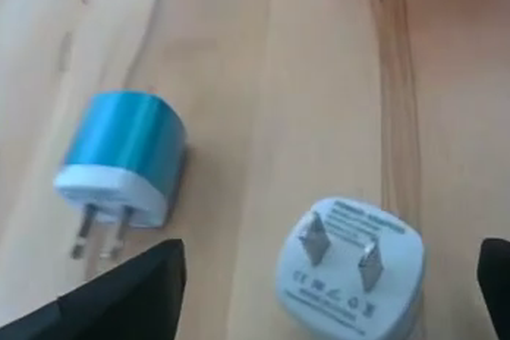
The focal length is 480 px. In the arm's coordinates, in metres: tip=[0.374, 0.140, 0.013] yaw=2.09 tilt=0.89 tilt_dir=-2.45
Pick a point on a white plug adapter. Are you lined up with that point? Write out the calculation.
White plug adapter: at (352, 277)
Spot straight below the gripper: (335, 257)
Error right in the image ≈ 0.004 m
Error up in the image ≈ -0.007 m
Image right, in the arm's axes = (cos(yaw), sin(yaw)) = (cos(2.09), sin(2.09)) = (-0.496, 0.868)
Image up, in the arm's axes = (-sin(yaw), cos(yaw)) = (-0.868, -0.496)
Move = error right * image right + error up * image up = 0.004 * (-0.496, 0.868) + (-0.007) * (-0.868, -0.496) = (0.004, 0.007) m
Goal = tip + move = (0.374, 0.140) + (0.004, 0.007) = (0.378, 0.147) m
Length of the move = sqrt(0.004^2 + 0.007^2) = 0.008 m
Lined up (within 0.02 m)? 0.008 < 0.02, so yes
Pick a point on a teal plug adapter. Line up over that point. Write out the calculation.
Teal plug adapter: at (123, 163)
Spot straight below the gripper: (335, 257)
Error right in the image ≈ -0.060 m
Error up in the image ≈ 0.033 m
Image right, in the arm's axes = (cos(yaw), sin(yaw)) = (cos(2.09), sin(2.09)) = (-0.496, 0.868)
Image up, in the arm's axes = (-sin(yaw), cos(yaw)) = (-0.868, -0.496)
Move = error right * image right + error up * image up = -0.060 * (-0.496, 0.868) + 0.033 * (-0.868, -0.496) = (0.001, -0.068) m
Goal = tip + move = (0.374, 0.140) + (0.001, -0.068) = (0.375, 0.072) m
Length of the move = sqrt(0.001^2 + (-0.068)^2) = 0.068 m
Lined up before the move (within 0.02 m)? 0.068 >= 0.02, so no
